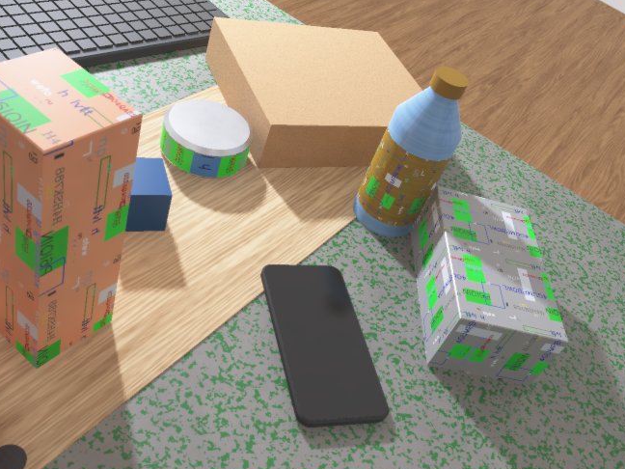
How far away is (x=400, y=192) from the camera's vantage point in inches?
24.49

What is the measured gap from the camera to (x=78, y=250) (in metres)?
0.40

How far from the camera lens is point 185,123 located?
0.63 metres

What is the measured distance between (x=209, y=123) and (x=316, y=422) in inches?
12.13

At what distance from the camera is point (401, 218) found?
64.4 centimetres

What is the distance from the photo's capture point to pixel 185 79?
750 mm

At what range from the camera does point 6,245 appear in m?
0.40

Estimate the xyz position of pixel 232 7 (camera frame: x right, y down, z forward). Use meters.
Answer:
(-0.105, -0.300, 0.905)

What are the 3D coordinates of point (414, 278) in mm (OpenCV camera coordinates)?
(95, 41, 629)

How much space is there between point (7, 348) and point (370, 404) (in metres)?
0.26

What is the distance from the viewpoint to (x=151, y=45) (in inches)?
29.65

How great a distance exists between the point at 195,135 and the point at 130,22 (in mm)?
227

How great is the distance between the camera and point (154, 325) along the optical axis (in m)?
0.50

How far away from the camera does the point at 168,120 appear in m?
0.63

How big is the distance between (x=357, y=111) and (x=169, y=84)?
206 mm

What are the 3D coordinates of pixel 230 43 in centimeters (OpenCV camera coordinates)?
(-8.6, -20.1, 72.3)
